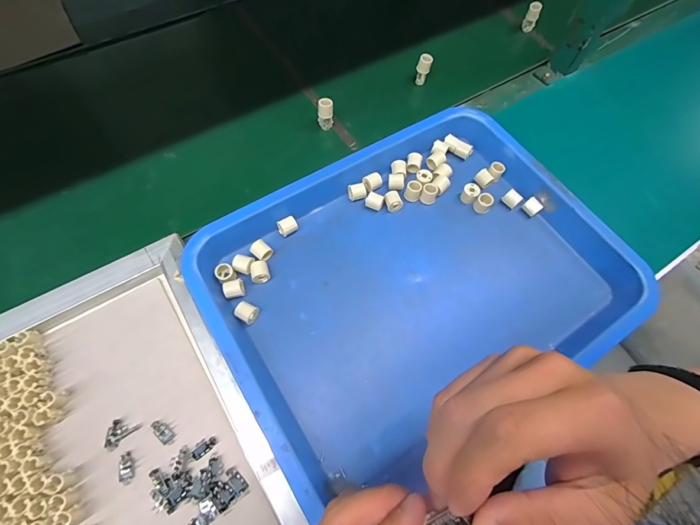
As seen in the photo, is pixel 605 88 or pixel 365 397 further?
pixel 605 88

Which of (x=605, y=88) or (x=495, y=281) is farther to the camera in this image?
(x=605, y=88)

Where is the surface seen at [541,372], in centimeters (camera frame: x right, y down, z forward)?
(8.8, 5.1, 16.1)

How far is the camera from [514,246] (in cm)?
43.6

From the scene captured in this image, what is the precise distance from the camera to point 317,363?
0.367 meters

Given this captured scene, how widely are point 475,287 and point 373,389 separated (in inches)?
6.52

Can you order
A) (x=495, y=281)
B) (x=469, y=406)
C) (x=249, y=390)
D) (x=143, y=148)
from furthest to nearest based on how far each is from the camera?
1. (x=143, y=148)
2. (x=495, y=281)
3. (x=249, y=390)
4. (x=469, y=406)

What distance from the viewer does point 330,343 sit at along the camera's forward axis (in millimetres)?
376

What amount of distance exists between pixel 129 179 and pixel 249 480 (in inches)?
15.31

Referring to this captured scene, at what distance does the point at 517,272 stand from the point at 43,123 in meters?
0.708

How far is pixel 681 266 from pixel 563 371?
3.278 feet

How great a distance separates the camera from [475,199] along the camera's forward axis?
44.4 centimetres

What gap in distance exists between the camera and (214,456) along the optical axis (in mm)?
327

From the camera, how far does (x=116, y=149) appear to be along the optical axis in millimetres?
624

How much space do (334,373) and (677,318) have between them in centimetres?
115.7

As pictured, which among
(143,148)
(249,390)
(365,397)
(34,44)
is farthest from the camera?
(34,44)

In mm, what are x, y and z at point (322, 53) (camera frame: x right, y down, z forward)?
(-55, -423, 723)

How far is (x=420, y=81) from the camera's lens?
55.7cm

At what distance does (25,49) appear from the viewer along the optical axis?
2.436 ft

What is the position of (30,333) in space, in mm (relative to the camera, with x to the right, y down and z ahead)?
(-318, 72, 352)

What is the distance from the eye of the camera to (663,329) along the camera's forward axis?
104.5 centimetres

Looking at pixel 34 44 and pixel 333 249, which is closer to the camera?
pixel 333 249

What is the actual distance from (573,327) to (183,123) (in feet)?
2.434
